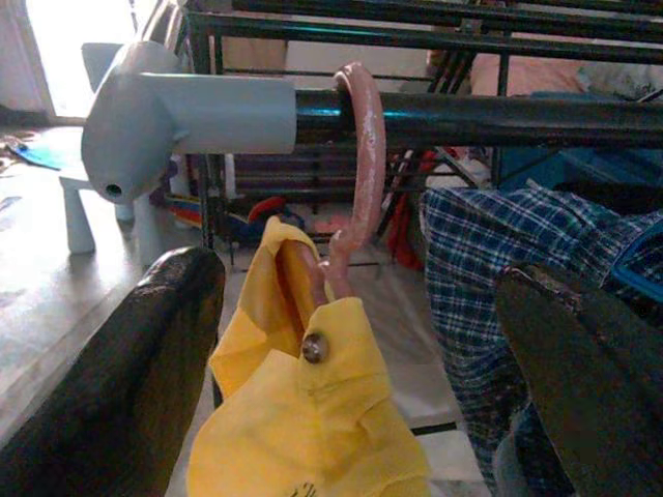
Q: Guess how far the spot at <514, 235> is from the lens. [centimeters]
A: 24.8
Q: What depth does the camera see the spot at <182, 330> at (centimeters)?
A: 7.2
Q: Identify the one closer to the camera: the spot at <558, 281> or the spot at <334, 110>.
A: spot at <558, 281>
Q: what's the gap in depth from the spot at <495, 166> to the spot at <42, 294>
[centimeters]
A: 28.5
